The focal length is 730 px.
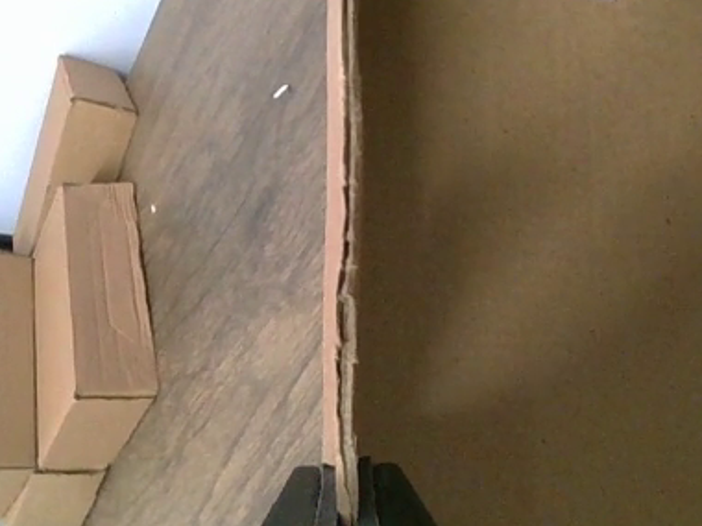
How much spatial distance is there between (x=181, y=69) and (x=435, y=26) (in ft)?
1.31

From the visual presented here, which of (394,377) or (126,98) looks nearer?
(394,377)

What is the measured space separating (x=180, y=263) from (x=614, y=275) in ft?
1.16

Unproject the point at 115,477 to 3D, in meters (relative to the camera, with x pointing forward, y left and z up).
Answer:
(0.508, 0.165, -0.150)

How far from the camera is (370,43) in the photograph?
0.436 ft

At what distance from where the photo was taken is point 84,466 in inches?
19.74

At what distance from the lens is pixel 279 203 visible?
357 mm

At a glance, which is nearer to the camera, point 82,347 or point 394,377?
point 394,377

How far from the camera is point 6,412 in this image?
0.50 meters

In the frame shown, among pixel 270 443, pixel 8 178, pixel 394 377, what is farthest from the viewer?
pixel 8 178

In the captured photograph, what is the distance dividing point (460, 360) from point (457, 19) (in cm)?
6.5

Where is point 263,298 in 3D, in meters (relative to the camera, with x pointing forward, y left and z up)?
(0.360, 0.044, -0.017)

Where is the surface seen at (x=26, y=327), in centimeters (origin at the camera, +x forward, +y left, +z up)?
(54.6, 24.6, -4.9)

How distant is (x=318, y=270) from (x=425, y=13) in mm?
191

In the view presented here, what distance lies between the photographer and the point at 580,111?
0.14 m

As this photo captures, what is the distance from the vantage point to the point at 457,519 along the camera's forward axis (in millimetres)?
126

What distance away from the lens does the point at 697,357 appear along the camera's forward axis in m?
0.14

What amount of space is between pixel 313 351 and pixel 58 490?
0.974ft

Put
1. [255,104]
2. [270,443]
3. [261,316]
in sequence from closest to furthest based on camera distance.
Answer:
[270,443]
[261,316]
[255,104]

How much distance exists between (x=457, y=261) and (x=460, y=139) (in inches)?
0.91

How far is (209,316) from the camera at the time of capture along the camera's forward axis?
408 millimetres

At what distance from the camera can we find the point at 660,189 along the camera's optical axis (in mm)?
147

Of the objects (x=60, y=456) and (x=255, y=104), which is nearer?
(x=255, y=104)
